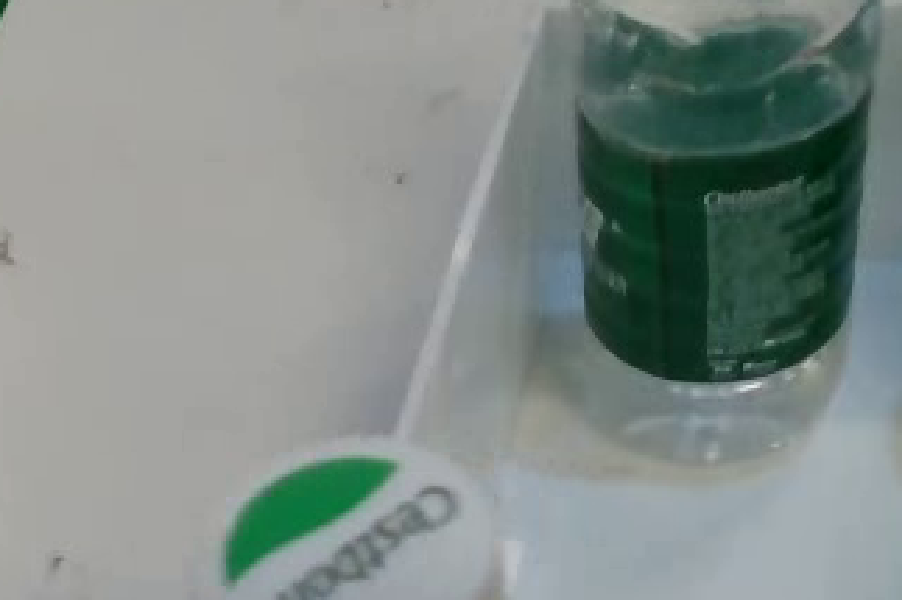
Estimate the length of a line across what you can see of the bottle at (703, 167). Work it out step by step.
Physical span ≈ 5.6 cm
Edge pixels: (582, 167), (861, 167)
Span in the image = 861 − 582 = 279 px
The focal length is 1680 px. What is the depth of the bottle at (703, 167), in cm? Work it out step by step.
Depth = focal length × physical span ÷ span in the image = 1680 × 5.6 ÷ 279 = 33.7 cm
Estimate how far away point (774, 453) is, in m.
0.410
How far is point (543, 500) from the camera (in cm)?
41.7
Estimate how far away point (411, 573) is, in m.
0.164
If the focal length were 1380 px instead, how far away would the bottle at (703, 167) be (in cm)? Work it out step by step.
Depth = focal length × physical span ÷ span in the image = 1380 × 5.6 ÷ 279 = 27.7 cm
